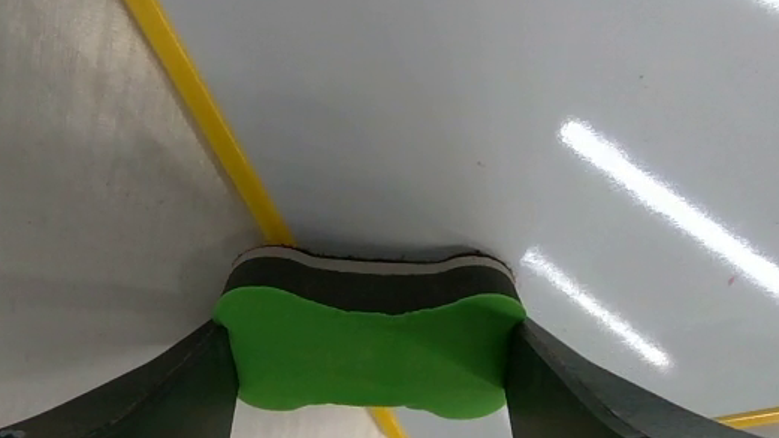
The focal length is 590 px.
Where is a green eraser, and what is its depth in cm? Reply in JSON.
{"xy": [356, 332], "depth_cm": 13.3}
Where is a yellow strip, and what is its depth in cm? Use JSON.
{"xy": [204, 100], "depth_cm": 12.9}
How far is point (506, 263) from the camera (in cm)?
16.0
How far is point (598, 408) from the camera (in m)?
0.09
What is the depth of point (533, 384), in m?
0.12
